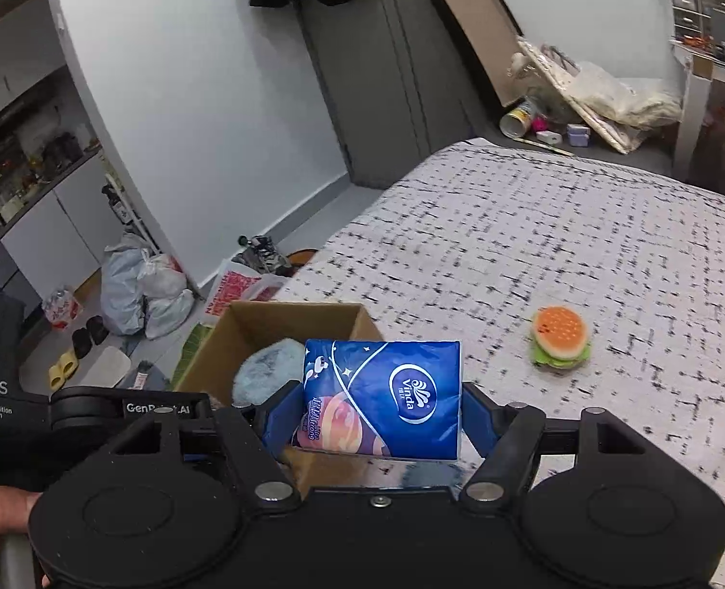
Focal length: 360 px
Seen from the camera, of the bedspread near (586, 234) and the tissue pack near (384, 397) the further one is the bedspread.
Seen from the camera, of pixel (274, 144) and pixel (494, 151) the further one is pixel (274, 144).
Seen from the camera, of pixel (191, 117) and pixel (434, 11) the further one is pixel (191, 117).
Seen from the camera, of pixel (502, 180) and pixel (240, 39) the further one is pixel (240, 39).
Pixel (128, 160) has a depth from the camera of 967 millimeters.
